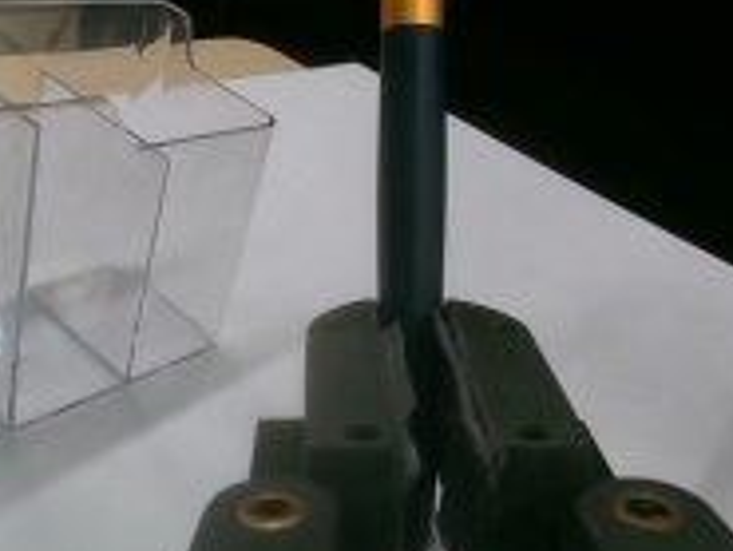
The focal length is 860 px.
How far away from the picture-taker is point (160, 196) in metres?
0.232

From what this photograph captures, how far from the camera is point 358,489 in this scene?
0.068m

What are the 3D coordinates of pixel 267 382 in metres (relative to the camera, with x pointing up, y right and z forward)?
(-0.037, -0.034, 0.291)

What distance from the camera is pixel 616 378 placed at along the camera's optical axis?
357 millimetres

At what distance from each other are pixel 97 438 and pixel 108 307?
3.9cm

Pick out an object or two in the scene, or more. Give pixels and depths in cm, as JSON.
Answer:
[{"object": "brush", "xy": [410, 85], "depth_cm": 9.5}]

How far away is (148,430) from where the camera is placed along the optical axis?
0.255 m

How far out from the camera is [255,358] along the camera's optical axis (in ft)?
0.981

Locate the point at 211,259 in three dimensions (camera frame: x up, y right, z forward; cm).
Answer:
(0.5, -4.8, 26.6)

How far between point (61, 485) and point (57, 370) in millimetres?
32

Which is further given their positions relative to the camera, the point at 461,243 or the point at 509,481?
the point at 461,243

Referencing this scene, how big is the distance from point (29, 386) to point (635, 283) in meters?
0.308

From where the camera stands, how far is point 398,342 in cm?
8.6

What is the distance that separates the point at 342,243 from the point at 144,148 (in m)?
0.176

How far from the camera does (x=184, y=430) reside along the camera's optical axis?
26.0 cm

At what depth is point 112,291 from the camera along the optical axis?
237 millimetres

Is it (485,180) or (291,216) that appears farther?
(485,180)

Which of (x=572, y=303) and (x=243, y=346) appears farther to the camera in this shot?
(x=572, y=303)
